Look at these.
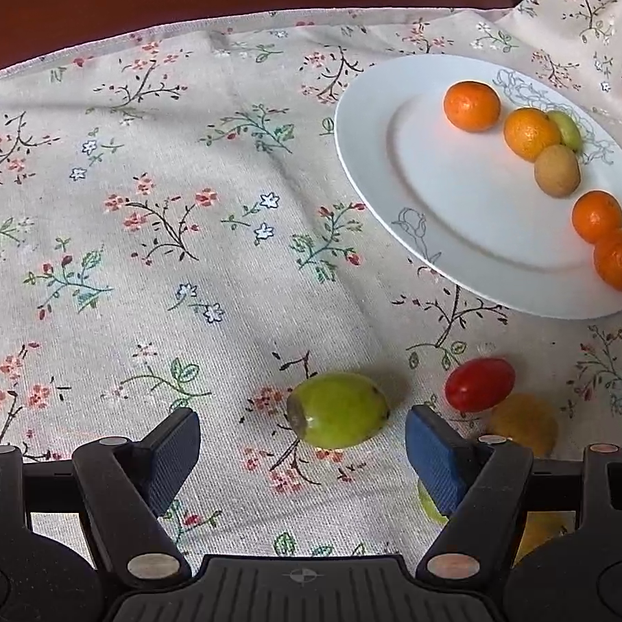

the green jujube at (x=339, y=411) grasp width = 35 millimeters
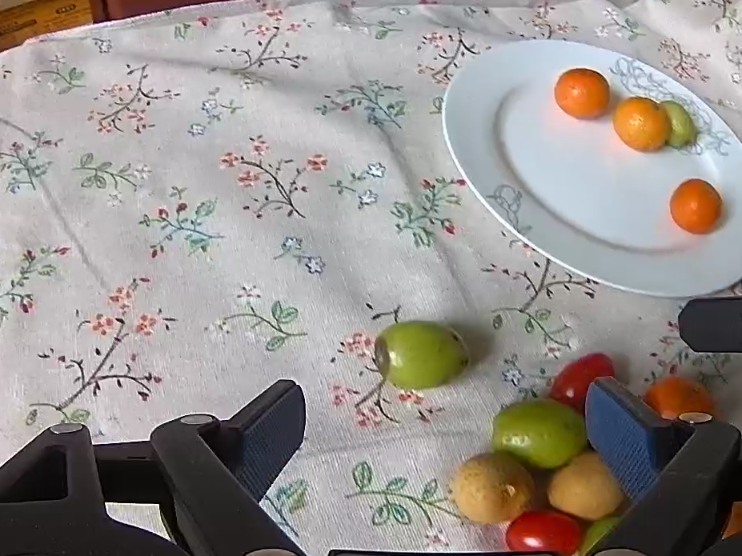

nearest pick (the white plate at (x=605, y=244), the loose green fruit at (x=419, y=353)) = The loose green fruit
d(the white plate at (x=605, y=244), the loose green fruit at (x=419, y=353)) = 121 millimeters
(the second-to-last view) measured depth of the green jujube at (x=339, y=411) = 170 millimeters
